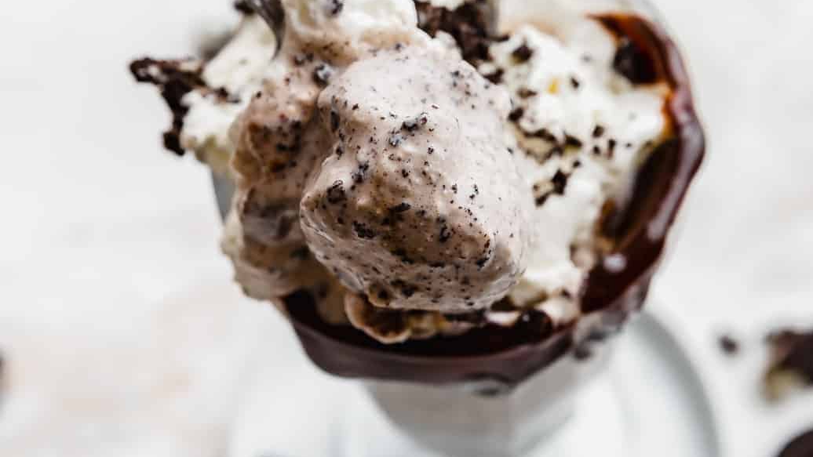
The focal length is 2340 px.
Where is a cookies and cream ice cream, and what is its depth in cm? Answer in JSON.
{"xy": [421, 142], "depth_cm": 43.9}
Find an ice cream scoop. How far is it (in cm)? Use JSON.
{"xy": [370, 154], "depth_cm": 43.9}
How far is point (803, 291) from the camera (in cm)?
65.9
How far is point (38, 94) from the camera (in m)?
0.692
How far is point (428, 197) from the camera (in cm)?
43.8
